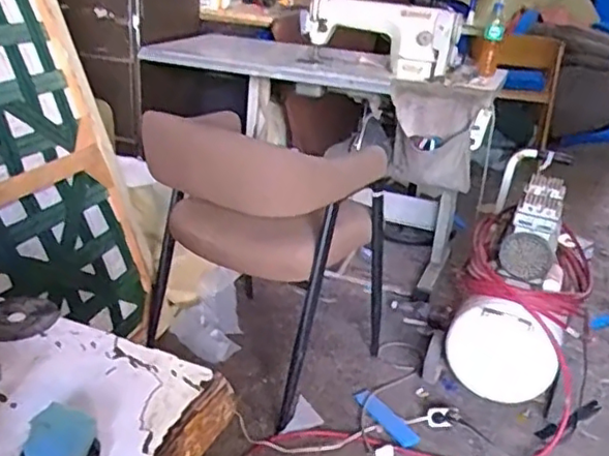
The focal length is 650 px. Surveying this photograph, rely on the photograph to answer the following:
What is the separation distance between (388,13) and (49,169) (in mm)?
1217

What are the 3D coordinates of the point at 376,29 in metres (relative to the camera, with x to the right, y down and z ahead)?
(0.249, -0.683, 2.240)

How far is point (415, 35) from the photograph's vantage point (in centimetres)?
211.4

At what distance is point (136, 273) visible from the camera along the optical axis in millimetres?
1986

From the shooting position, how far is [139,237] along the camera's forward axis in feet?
6.722

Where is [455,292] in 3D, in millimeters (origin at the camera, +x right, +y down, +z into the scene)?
(503, 214, 2169)

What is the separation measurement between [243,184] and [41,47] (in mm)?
692

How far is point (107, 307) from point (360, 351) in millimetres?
777

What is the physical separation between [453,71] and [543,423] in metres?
1.128

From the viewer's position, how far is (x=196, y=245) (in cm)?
174.7

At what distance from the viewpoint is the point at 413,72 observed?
215.1 cm

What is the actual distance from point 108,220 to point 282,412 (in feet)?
2.446

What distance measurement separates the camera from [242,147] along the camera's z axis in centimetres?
193.6

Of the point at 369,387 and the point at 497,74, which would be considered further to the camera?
the point at 497,74

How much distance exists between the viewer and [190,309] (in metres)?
2.119

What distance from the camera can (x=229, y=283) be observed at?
2311 mm

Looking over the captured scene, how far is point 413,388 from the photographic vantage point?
1.864 meters

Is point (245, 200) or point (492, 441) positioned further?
point (245, 200)

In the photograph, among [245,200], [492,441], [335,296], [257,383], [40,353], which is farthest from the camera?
[335,296]

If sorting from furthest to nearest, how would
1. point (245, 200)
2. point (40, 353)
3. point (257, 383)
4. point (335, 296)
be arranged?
point (335, 296) > point (245, 200) > point (257, 383) > point (40, 353)

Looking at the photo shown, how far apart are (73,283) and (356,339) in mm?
897

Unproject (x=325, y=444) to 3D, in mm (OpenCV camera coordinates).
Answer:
(51, 537, 1614)

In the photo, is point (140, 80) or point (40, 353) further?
point (140, 80)
